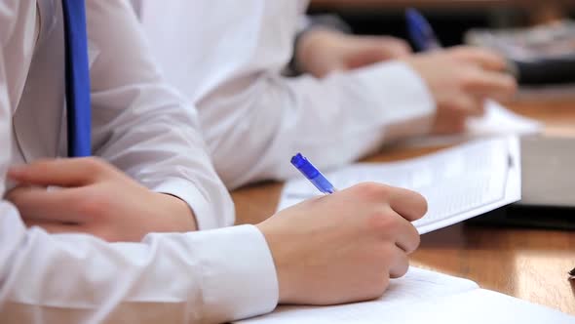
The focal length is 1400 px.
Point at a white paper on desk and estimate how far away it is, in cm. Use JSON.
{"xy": [438, 180], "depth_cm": 147.3}
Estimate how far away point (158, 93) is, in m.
1.364
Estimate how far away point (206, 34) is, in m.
1.536
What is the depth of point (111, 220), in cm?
118.1
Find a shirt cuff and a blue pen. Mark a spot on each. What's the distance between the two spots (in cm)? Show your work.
Shirt cuff: at (398, 99), depth ≈ 169.0 cm
Blue pen: at (313, 174), depth ≈ 123.2 cm
Gap in the image plane ≈ 14.1 cm
Depth gap = 169.0 - 123.2 = 45.8 cm
Distance = √(gap in the image plane² + depth gap²) = √(14.1² + 45.8²) = 47.9 cm
